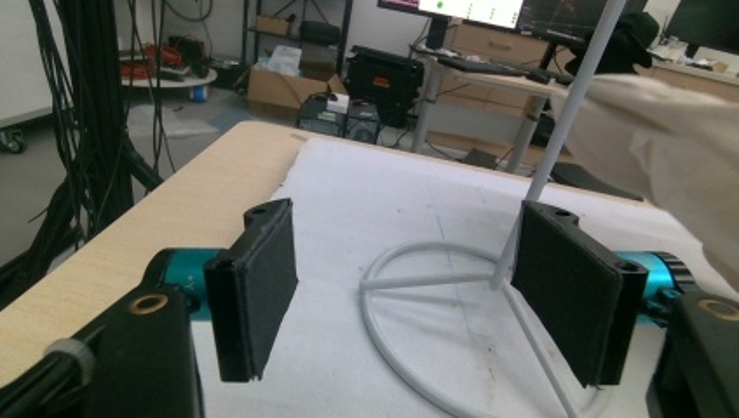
camera range to the surface at column 213, row 211 = 29.4 cm
the rack at column 462, row 305 camera distance = 22.4 cm
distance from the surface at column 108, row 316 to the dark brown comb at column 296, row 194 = No dark brown comb in view
sensor-to-surface at column 455, row 93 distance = 260.0 cm
